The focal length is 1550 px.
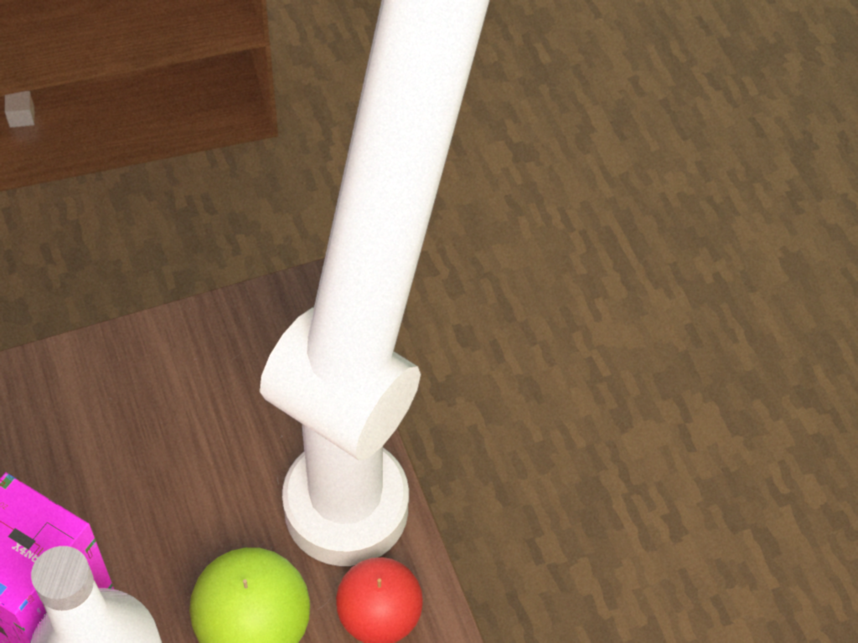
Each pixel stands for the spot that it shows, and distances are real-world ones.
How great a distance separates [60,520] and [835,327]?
4.780ft

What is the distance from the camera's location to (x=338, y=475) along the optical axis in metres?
1.06

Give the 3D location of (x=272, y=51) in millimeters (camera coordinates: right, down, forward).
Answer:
(-241, -417, 2396)

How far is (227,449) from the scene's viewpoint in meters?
1.20

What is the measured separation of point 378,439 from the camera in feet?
3.31

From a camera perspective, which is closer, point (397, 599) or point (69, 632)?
point (69, 632)

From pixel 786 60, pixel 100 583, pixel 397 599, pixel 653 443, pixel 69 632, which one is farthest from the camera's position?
pixel 786 60

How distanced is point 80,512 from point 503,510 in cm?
90.8

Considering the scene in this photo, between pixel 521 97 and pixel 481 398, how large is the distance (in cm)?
53.0

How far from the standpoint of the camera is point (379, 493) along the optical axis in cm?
112.3

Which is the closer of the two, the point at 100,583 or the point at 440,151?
the point at 440,151

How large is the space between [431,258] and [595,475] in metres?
0.40

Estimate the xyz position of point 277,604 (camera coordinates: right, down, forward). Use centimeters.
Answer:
(-10.3, 19.3, 105.7)

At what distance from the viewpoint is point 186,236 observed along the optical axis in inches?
86.95

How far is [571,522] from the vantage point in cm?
198.8

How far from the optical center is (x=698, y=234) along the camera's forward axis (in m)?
2.23

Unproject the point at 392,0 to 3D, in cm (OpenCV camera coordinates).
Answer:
(-1.9, -16.6, 80.1)

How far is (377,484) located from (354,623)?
99mm

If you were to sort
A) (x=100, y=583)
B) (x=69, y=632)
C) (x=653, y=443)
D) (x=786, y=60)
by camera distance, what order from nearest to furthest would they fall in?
(x=69, y=632)
(x=100, y=583)
(x=653, y=443)
(x=786, y=60)

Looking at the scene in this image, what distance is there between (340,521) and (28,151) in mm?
1321

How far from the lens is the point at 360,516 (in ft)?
3.69

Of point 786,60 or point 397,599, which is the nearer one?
point 397,599

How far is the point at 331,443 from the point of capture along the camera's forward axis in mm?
1023
